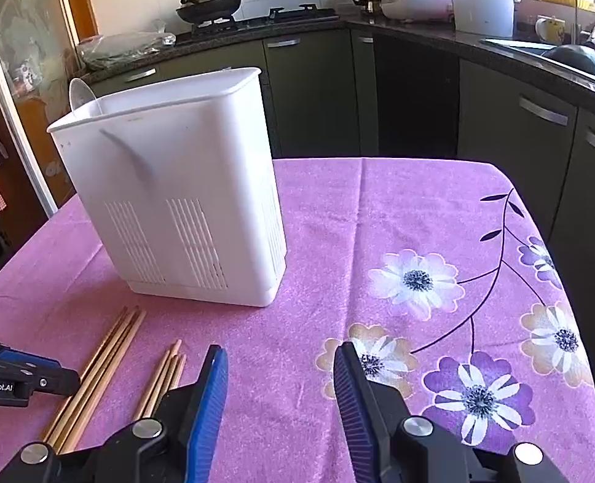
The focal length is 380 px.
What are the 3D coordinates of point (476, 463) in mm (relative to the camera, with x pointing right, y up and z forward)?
(42, -49, 69)

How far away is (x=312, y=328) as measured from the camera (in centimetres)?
24.9

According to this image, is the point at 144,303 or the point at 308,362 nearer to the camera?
the point at 308,362

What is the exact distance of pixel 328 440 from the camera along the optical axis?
18.4 centimetres

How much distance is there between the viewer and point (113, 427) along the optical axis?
19.8cm

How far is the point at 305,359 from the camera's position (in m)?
0.230

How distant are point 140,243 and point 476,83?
82.8cm

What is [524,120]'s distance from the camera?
2.086 feet

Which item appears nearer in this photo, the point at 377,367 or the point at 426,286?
the point at 377,367

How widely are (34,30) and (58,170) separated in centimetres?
62.9

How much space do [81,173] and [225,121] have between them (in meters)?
0.116

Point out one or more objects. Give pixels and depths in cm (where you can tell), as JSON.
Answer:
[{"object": "pale utensil handle", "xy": [81, 98]}, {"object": "wok", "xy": [210, 3], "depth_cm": 146.5}]

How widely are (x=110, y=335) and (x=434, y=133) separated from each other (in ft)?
3.463

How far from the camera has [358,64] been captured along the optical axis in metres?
1.567

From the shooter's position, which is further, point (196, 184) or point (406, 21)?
point (406, 21)

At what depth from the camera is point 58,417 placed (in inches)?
7.89

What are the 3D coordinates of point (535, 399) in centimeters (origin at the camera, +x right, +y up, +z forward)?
(14.4, -9.1, 17.9)

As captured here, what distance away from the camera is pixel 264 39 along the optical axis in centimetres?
148.1
